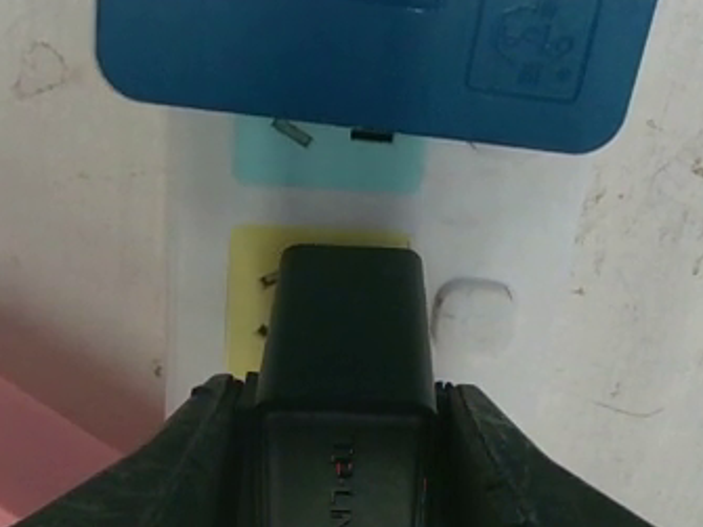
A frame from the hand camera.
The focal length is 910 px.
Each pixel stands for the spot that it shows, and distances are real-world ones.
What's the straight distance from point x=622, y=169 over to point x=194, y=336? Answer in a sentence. I'd say 0.100 meters.
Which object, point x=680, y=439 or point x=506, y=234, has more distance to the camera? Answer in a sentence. I'd go with point x=680, y=439.
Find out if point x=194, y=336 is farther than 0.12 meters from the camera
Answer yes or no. Yes
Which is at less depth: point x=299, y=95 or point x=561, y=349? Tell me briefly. Point x=299, y=95.
